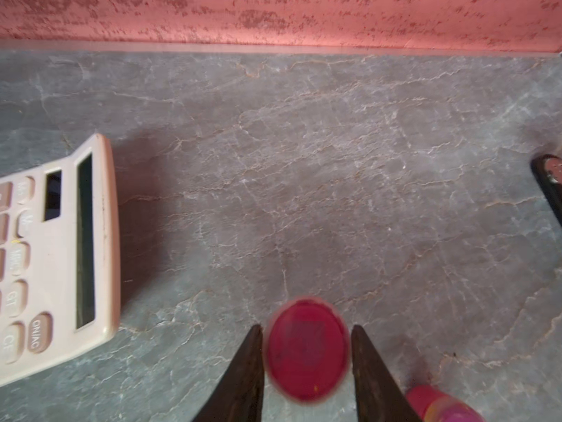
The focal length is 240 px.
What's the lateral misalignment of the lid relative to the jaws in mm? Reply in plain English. About 1 millimetre to the left, I think.
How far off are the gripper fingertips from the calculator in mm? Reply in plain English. Estimated at 170 millimetres.
